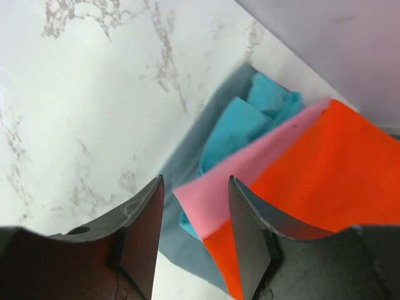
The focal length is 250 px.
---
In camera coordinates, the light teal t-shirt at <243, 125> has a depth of 23.9 centimeters.
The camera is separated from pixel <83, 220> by 24.9 centimeters.
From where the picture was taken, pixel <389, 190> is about 20.5 centimeters away.
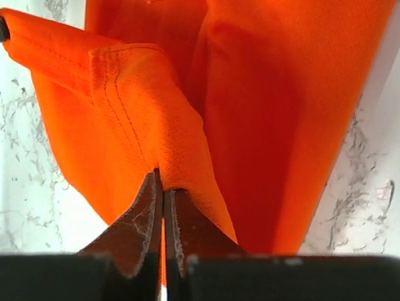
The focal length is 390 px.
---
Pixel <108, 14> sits 25.1 centimeters from the camera.
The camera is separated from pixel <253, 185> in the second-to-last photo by 20.9 centimeters.
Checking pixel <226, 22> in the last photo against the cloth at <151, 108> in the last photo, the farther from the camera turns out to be pixel <226, 22> in the last photo.
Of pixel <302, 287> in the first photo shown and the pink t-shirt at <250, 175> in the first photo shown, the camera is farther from the pink t-shirt at <250, 175> in the first photo shown.
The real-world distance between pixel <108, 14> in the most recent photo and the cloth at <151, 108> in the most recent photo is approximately 12.8 centimeters.
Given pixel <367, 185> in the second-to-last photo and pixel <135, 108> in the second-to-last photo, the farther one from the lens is pixel <135, 108> in the second-to-last photo.
